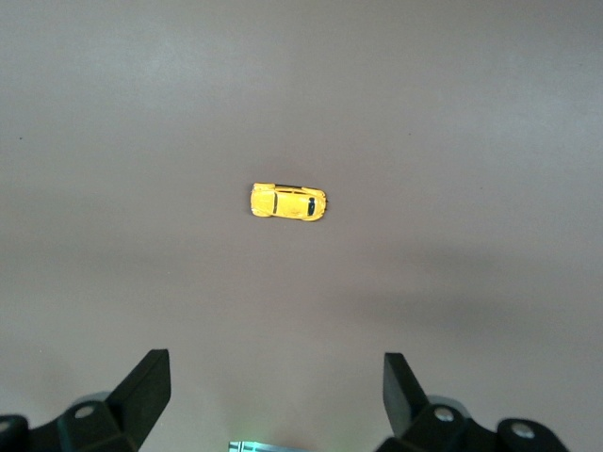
Tell me whether the jaws would still fall short of the car once pushed 20 cm along their axis.
Options: Yes | No
Answer: Yes
Is the car on the gripper's line, within 3 cm?
Options: Yes | No
Answer: No
